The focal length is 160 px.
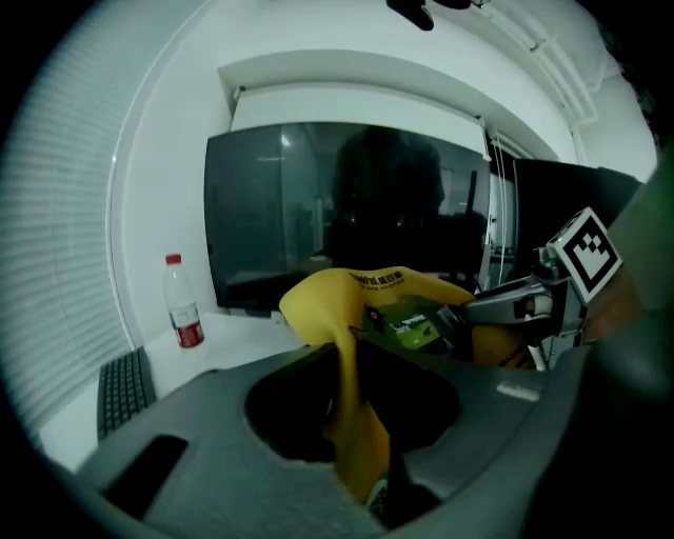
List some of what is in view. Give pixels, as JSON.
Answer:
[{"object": "water bottle", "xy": [180, 314]}]

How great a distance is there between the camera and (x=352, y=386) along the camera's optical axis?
87 mm

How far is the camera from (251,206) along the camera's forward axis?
0.254 metres

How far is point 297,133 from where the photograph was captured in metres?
0.223

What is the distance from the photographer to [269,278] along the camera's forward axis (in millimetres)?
292

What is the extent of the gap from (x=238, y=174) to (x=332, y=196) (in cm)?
18.0

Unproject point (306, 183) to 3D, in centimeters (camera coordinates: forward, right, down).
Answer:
(24.9, -5.6, -14.5)

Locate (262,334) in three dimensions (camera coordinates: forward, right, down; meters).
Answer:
(0.382, -0.206, 0.175)

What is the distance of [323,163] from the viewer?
0.788ft

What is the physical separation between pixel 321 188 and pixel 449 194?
0.802 ft

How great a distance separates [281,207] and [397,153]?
0.228 meters

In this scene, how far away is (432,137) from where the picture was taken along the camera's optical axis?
228 millimetres

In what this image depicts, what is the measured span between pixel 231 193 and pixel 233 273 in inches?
6.13

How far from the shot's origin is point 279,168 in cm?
23.9

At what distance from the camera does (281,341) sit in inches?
14.11
